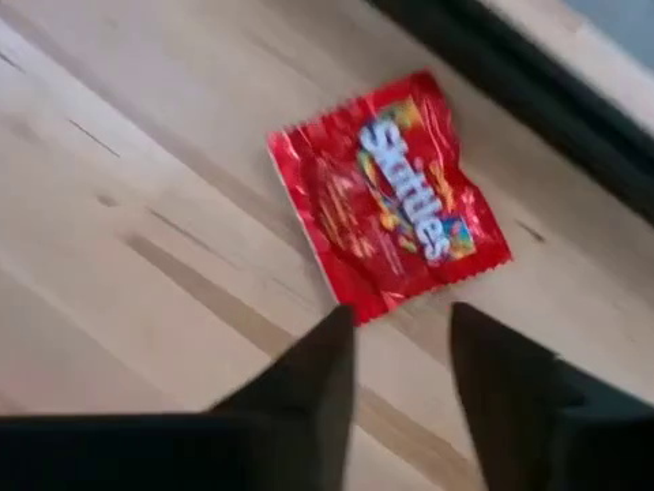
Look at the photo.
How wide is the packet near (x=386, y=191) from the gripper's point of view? 6.5 centimetres
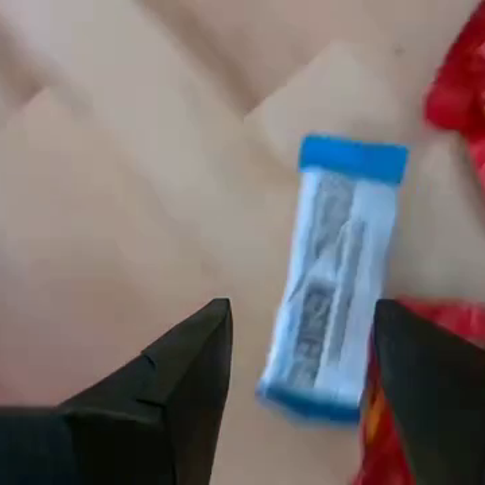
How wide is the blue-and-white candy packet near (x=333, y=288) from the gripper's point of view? 3.0 centimetres
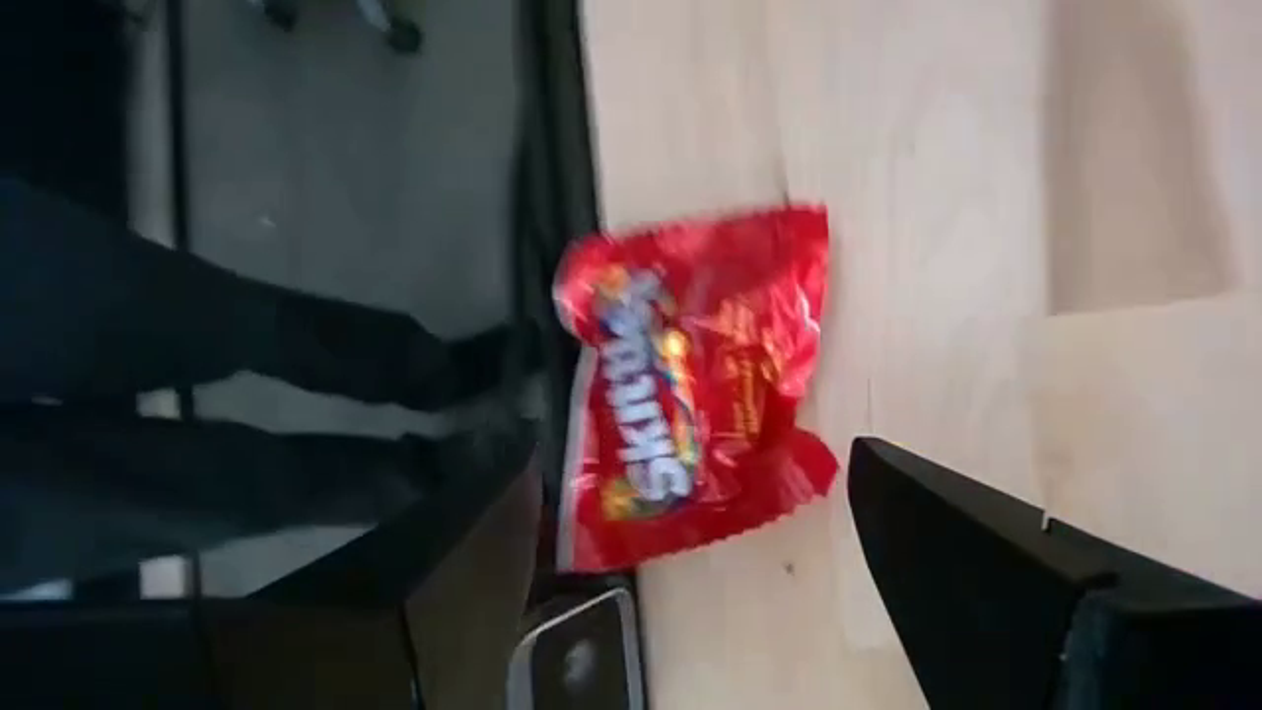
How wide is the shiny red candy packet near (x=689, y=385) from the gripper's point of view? 5.6 centimetres
